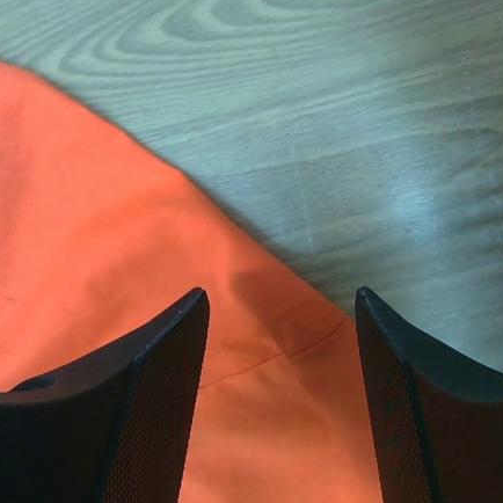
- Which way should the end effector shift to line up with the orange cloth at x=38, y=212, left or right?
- Looks like left.
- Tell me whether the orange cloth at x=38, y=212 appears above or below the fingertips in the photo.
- In the photo, the orange cloth at x=38, y=212 is above the fingertips.
